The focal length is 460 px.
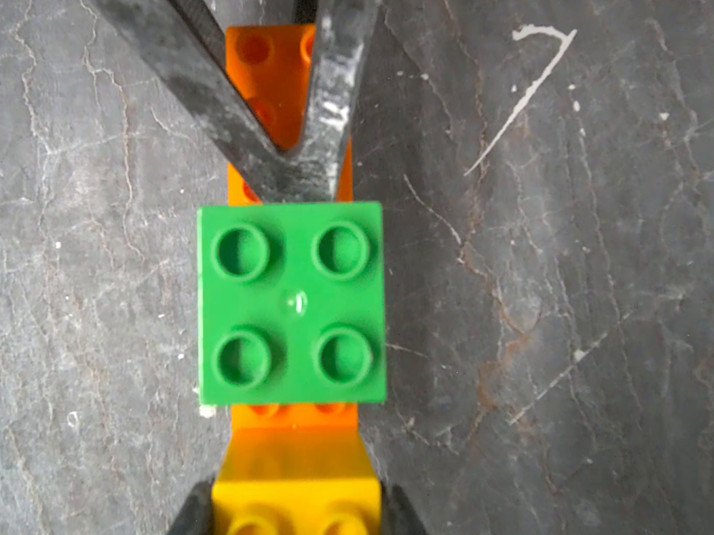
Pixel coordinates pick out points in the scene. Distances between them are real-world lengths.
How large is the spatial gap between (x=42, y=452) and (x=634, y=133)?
24.9 cm

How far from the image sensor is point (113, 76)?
16.2 cm

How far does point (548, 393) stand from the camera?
0.182 meters

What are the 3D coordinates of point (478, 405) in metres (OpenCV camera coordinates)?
(0.044, 0.048, 0.179)

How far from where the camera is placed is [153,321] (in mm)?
163

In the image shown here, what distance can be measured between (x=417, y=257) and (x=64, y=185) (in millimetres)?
135

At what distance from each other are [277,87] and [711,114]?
177mm

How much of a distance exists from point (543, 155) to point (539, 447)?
0.102 metres

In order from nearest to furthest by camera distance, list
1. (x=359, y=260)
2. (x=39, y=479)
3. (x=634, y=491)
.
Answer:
(x=359, y=260) < (x=39, y=479) < (x=634, y=491)

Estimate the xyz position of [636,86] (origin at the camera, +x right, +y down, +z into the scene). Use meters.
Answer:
(0.108, -0.066, 0.189)

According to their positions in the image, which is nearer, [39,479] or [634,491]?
[39,479]

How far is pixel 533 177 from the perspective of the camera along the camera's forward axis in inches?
7.20

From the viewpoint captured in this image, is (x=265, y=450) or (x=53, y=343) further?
(x=53, y=343)

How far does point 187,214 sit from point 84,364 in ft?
0.209

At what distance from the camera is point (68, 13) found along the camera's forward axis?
0.160 metres

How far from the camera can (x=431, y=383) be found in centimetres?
17.6

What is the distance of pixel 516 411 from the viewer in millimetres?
180

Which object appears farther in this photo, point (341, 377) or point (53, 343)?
point (53, 343)

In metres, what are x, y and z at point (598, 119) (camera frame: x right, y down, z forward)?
(0.092, -0.054, 0.187)

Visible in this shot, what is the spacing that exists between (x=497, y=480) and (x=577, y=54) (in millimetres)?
155

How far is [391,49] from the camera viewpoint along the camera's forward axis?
177 millimetres

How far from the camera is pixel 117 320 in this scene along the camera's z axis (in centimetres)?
16.1

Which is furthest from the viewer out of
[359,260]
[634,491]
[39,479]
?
[634,491]
